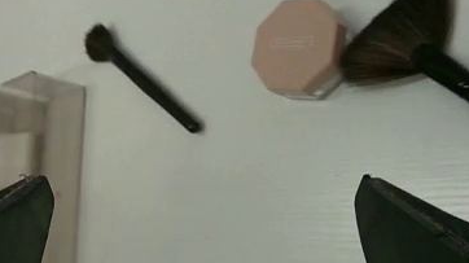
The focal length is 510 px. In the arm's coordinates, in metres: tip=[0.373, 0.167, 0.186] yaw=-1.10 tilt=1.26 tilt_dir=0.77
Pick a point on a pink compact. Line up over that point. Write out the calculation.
Pink compact: pixel (298, 45)
Where the gripper would land: (431, 225)
Gap right in the picture: about -0.058 m
Gap up in the picture: about 0.115 m
Picture right, in the arm's axes = (cos(yaw), sin(yaw)) = (cos(-1.10), sin(-1.10)) = (0.454, -0.891)
Picture up, in the arm's axes = (-sin(yaw), cos(yaw)) = (0.891, 0.454)
Move = gap right * picture right + gap up * picture up = -0.058 * (0.454, -0.891) + 0.115 * (0.891, 0.454) = (0.076, 0.104) m
New position = tip + move = (0.373, 0.167) + (0.076, 0.104) = (0.449, 0.271) m
Distance to move = sqrt(0.076^2 + 0.104^2) = 0.129 m
Lined up already (within 0.02 m)? 0.129 >= 0.02, so no
